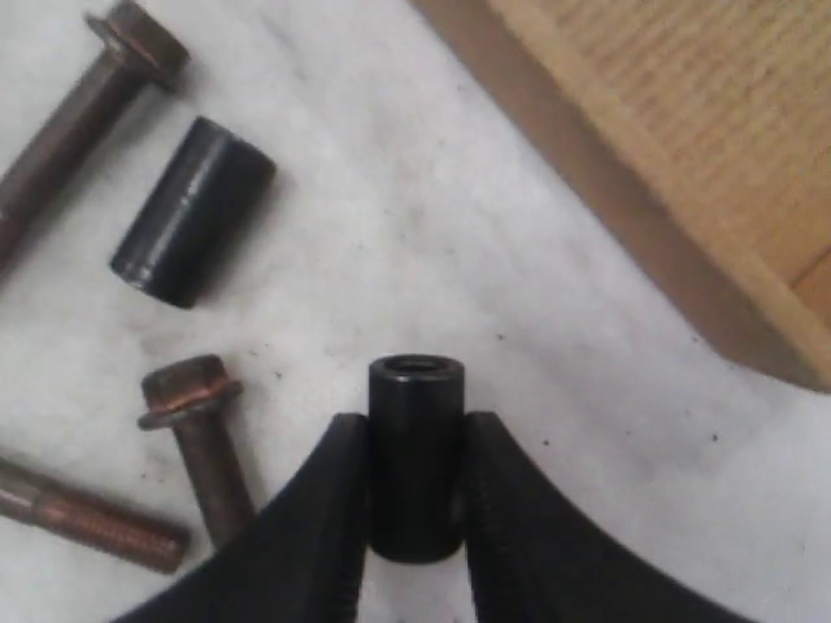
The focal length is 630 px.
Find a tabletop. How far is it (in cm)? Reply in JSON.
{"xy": [391, 195], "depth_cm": 13.5}
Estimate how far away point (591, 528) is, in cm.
7.9
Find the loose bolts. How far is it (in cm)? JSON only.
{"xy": [201, 443], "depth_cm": 11.9}
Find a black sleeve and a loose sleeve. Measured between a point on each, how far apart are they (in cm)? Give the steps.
Black sleeve: pixel (413, 391), depth ~ 10.4 cm
Loose sleeve: pixel (190, 212), depth ~ 11.7 cm
Offset across the image ~ 5.1 cm
Depth offset = 11.7 - 10.4 = 1.3 cm
Total distance = sqrt(offset across the image**2 + depth offset**2) = sqrt(5.1**2 + 1.3**2) = 5.3 cm
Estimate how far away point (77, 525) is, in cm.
12.2
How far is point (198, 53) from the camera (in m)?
0.132
